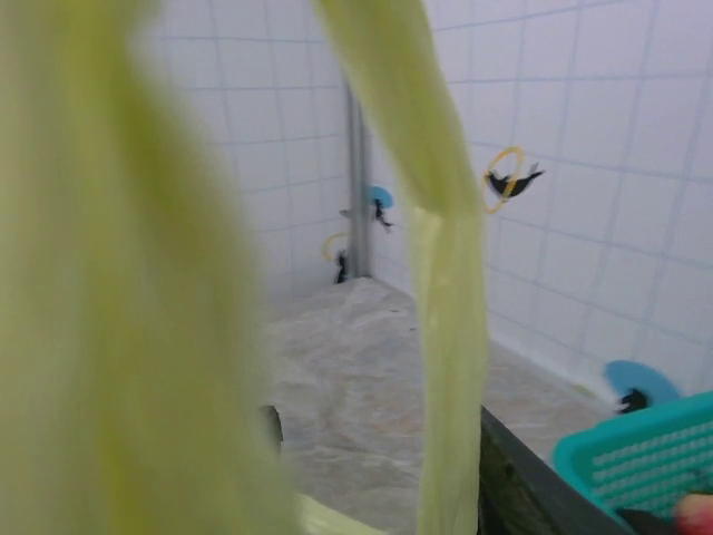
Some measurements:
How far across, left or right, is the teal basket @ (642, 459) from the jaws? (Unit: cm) 22.7 centimetres to the right, approximately.
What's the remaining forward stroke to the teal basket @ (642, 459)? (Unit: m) About 0.182 metres, forward only.
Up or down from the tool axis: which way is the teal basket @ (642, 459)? Move the gripper down.
